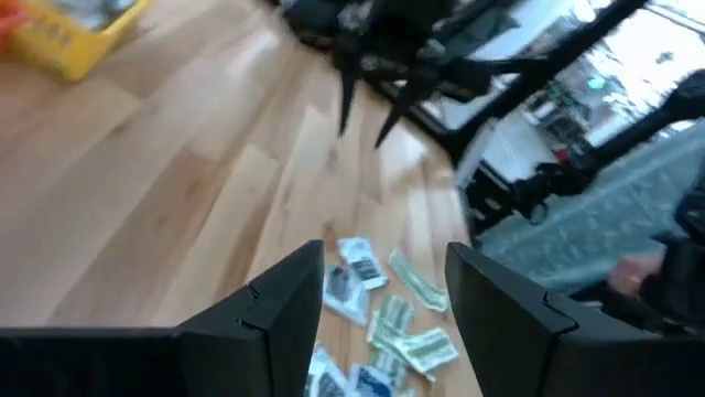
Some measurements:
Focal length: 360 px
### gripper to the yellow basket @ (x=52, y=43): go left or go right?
left

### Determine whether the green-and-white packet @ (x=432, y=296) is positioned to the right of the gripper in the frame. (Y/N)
Y

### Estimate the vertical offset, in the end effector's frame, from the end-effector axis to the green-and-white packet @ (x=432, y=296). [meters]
down by 0.18 meters

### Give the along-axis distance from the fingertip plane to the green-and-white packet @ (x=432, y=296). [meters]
approximately 0.25 meters

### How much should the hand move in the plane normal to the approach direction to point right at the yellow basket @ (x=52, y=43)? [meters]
left by 0.21 meters, up by 0.07 meters

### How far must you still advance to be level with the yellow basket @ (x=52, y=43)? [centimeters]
approximately 16 centimeters

